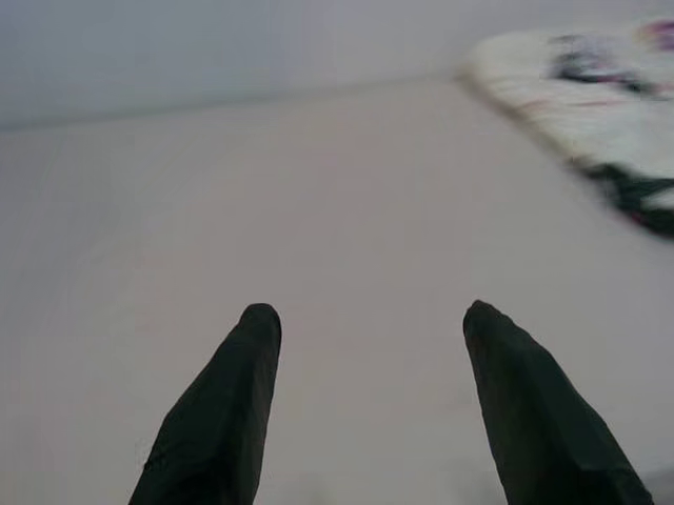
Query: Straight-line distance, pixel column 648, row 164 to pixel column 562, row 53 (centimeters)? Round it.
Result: 36
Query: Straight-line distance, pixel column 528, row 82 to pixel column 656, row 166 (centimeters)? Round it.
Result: 29
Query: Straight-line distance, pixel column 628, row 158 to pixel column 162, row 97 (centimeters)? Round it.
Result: 80
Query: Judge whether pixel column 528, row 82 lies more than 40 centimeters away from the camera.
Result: yes
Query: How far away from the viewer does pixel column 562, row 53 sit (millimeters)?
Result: 826
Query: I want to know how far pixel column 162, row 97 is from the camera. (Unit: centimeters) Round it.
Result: 84
